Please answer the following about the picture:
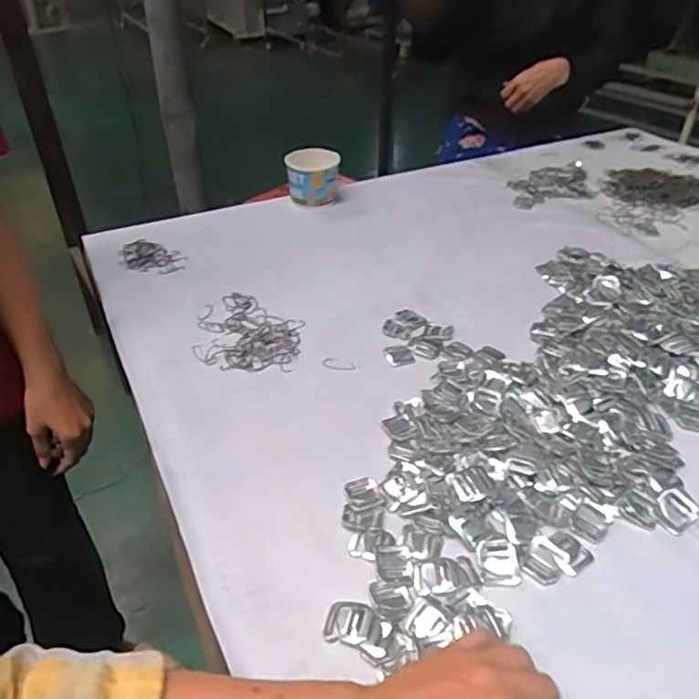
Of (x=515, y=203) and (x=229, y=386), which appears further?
(x=515, y=203)

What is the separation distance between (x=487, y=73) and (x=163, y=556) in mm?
1389

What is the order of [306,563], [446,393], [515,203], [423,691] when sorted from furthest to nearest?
[515,203], [446,393], [306,563], [423,691]

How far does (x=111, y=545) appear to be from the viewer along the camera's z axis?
1378 mm

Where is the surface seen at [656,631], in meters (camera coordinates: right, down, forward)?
(0.228, 0.209, 0.436)

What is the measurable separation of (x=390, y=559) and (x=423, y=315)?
13.72 inches

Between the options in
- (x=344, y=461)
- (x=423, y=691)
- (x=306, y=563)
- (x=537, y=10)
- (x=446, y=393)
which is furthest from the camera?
(x=537, y=10)

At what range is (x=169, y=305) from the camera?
2.514 feet

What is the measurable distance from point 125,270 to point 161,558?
32.54 inches

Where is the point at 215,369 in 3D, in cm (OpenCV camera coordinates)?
(-15.3, 2.2, 67.1)

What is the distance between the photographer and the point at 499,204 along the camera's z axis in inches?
39.56

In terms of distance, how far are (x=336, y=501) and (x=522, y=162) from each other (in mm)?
893

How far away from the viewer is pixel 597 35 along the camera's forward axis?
125.0 cm

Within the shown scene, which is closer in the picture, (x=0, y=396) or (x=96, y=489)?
(x=0, y=396)

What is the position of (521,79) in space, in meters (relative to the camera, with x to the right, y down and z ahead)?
(0.353, -0.553, 1.203)

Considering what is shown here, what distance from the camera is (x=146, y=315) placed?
2.462 feet

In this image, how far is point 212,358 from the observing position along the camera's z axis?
685mm

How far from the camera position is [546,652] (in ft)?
1.379

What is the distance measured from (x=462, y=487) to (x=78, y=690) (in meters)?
0.331

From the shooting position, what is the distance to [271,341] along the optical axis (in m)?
0.706

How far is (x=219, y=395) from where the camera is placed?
63.9 centimetres

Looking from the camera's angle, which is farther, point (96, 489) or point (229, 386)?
point (96, 489)

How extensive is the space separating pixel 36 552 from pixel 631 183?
1.131m
